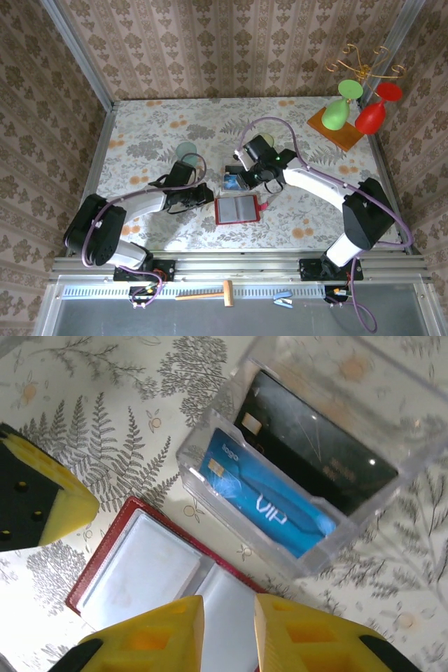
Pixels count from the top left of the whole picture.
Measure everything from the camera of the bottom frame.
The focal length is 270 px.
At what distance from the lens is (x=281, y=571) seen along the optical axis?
7.41 inches

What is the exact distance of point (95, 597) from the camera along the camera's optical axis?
8.15 inches

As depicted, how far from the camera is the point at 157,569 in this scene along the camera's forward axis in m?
0.197

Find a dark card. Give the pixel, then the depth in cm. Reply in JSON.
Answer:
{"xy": [315, 451], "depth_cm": 14.0}

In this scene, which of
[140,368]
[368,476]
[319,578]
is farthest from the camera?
[140,368]

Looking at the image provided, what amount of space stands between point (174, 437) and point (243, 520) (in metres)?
0.086

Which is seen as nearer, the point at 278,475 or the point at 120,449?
the point at 278,475

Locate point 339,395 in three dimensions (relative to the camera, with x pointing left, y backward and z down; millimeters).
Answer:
(-77, -184, -73)

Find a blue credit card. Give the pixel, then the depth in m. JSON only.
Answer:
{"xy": [269, 508], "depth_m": 0.159}

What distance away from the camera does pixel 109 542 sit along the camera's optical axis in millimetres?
209

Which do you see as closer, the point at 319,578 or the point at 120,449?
the point at 319,578

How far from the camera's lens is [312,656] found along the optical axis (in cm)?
5.7

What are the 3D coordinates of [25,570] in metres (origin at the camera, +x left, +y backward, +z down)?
(0.173, -0.233, 0.057)

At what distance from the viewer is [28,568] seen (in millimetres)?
232

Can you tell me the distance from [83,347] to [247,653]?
0.895ft

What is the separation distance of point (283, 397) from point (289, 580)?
118 mm

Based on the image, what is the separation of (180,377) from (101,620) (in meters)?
0.195

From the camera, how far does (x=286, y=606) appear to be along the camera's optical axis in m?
0.079

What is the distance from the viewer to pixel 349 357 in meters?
0.184
